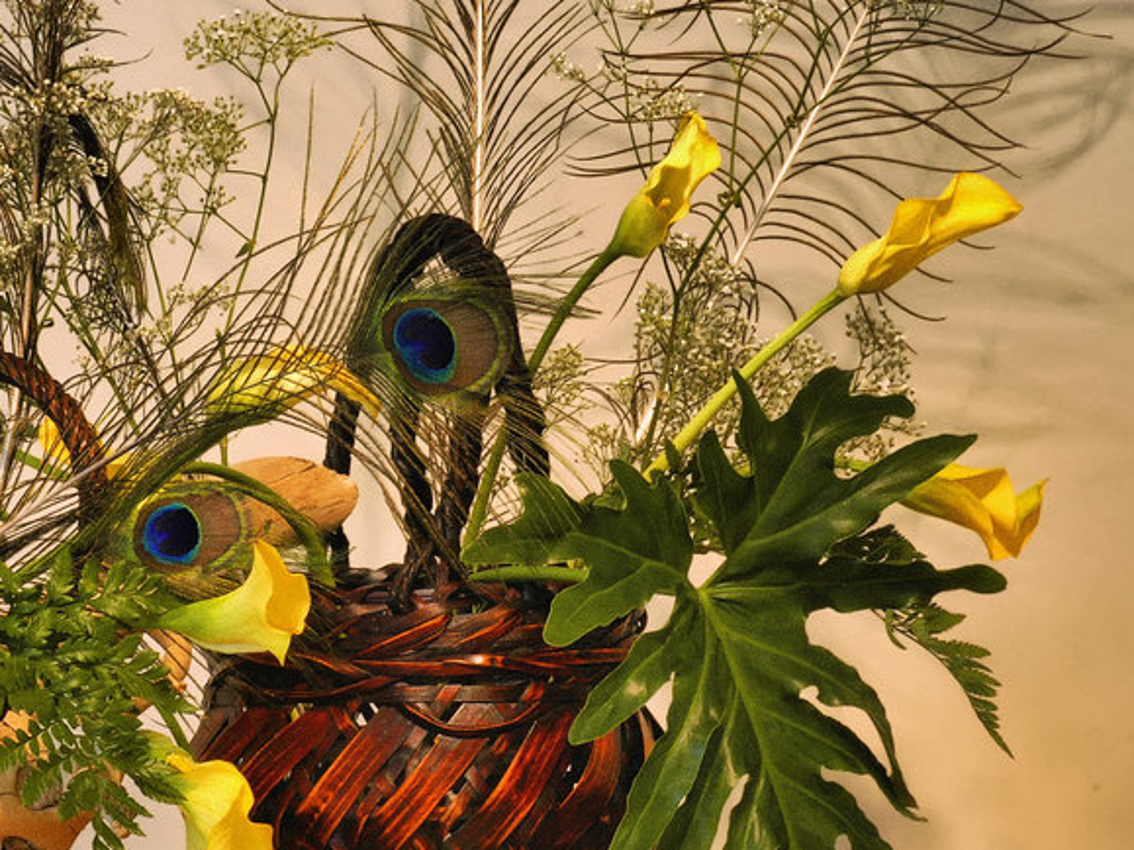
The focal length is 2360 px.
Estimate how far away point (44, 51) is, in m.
1.178
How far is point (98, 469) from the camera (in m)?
1.082
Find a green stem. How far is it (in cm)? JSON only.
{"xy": [529, 367], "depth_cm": 112.5}
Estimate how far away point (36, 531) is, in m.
1.093
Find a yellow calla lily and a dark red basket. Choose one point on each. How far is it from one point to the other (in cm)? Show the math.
Yellow calla lily: at (927, 232), depth ≈ 106.4 cm
Dark red basket: at (433, 731), depth ≈ 108.2 cm
Gap in the image plane ≈ 31.7 cm
Depth gap = 108.2 - 106.4 = 1.8 cm
Straight-line distance = √(gap in the image plane² + depth gap²) = √(31.7² + 1.8²) = 31.8 cm
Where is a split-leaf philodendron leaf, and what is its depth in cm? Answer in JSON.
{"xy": [756, 670], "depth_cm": 98.1}
